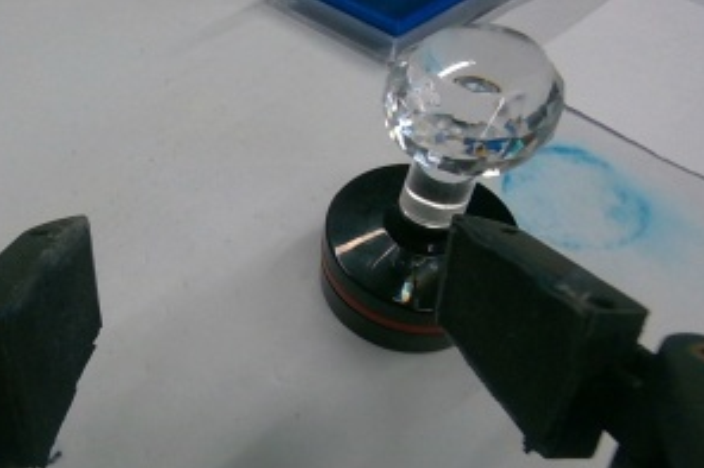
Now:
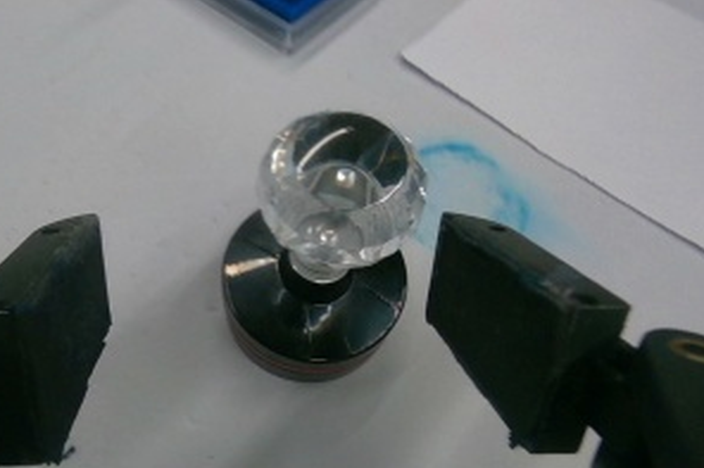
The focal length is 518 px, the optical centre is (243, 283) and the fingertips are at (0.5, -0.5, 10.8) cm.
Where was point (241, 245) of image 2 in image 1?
[344, 209]
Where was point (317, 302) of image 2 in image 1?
[424, 254]
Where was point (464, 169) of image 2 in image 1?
[574, 170]
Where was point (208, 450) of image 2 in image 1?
[294, 409]
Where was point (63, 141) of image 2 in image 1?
[171, 127]
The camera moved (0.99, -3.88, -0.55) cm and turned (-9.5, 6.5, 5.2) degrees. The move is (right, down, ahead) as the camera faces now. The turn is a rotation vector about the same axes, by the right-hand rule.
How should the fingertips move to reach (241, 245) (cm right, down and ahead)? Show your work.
Same point in image 1: (344, 209)
Lens distortion: small
With the camera's turn undone = (344, 209) rotated by (9.5, -6.5, -5.2) degrees = (276, 114)
Disparity in y = 114 - 245 = -131 px
Pixels from centre = 114 - 283 = -169 px
Depth = (focal length * move down - pixels from centre * move ahead) / disparity = (518 * (-3.88) - (-169) * (-0.55)) / (-131) = (-2009.84 - 92.95) / (-131) = -2102.79 / (-131) = 16.1 cm
Right of the camera = (x - centre x) * depth / focal length = (241 - 243) * 16.1 / 518 = -0.1 cm
Down from the camera = (y - centre y) * depth / focal length = (245 - 283) * 16.1 / 518 = -1.2 cm
From the fingertips = (right, down, depth) - fingertips = (-0.1, -1.2, 16.1) - (0.5, -0.5, 10.8) = (-0.6, -0.7, 5.3) cm
If I closed now, would that point be between the fingertips? no
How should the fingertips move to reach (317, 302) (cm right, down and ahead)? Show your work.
Same point in image 1: (424, 254)
Lens distortion: small
With the camera's turn undone = (424, 254) rotated by (9.5, -6.5, -5.2) degrees = (357, 155)
Disparity in y = 155 - 302 = -147 px
Pixels from centre = 155 - 283 = -128 px
Depth = (focal length * move down - pixels from centre * move ahead) / disparity = (518 * (-3.88) - (-128) * (-0.55)) / (-147) = (-2009.84 - 70.4) / (-147) = -2080.24 / (-147) = 14.2 cm
Right of the camera = (x - centre x) * depth / focal length = (317 - 243) * 14.2 / 518 = 2.0 cm
Down from the camera = (y - centre y) * depth / focal length = (302 - 283) * 14.2 / 518 = 0.5 cm
From the fingertips = (right, down, depth) - fingertips = (2.0, 0.5, 14.2) - (0.5, -0.5, 10.8) = (1.5, 1.0, 3.4) cm
If I closed now, would that point be between the fingertips? no
